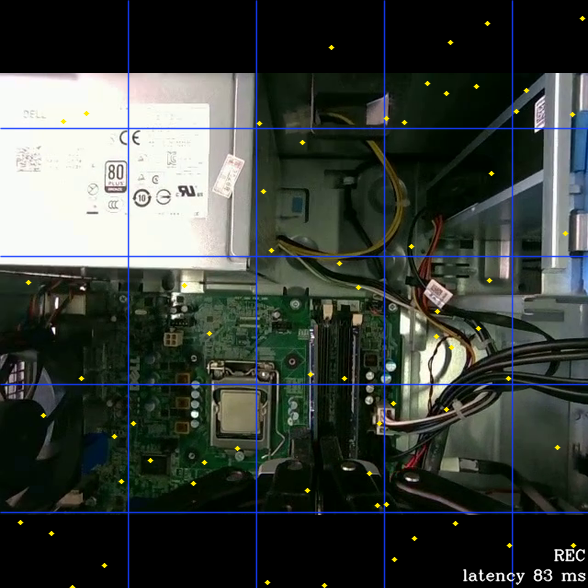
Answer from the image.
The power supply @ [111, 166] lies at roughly fourteen centimetres from the camera.
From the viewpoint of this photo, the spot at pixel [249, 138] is thirteen centimetres away.
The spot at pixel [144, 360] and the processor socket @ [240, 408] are eight centimetres apart.
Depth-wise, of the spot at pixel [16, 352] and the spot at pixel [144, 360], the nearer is the spot at pixel [16, 352].
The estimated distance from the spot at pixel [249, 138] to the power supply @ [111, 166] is five centimetres.
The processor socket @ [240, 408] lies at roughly twenty-seven centimetres from the camera.
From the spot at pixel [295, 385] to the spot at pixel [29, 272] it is eighteen centimetres.
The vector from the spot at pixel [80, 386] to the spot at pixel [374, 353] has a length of twenty centimetres.
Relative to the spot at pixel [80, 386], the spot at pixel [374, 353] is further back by four centimetres.
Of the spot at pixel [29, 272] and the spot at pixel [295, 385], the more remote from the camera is the spot at pixel [295, 385].
